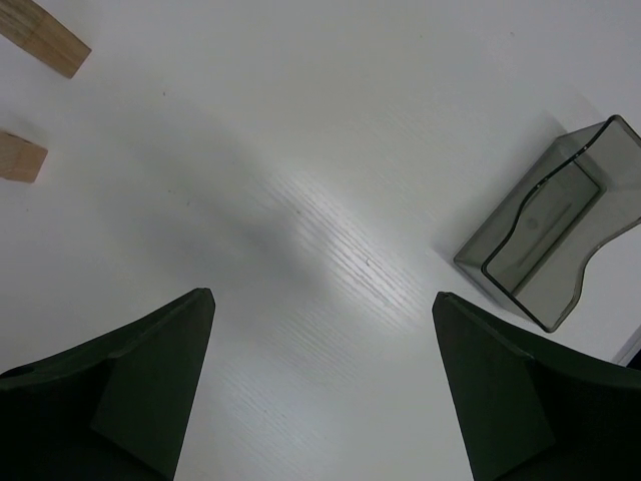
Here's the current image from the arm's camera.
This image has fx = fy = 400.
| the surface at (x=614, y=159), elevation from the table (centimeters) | 3.1 |
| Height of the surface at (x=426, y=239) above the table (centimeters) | 0.0 |
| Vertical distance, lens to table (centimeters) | 34.1 |
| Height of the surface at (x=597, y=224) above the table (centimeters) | 2.1 |
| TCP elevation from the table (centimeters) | 19.4 |
